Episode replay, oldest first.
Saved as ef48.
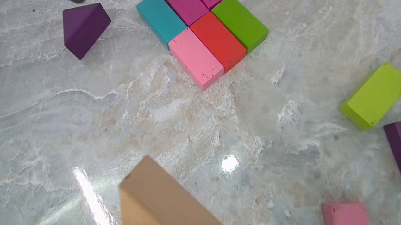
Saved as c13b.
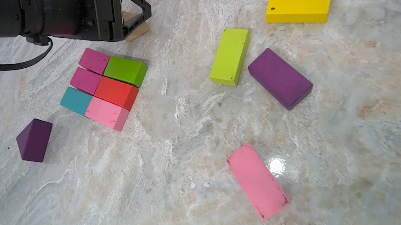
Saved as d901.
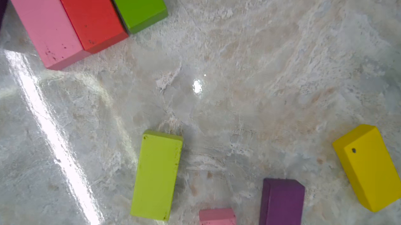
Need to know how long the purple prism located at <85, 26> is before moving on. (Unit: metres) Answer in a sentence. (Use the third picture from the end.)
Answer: In the real world, the longest dimension of the purple prism located at <85, 26> is about 0.055 meters.
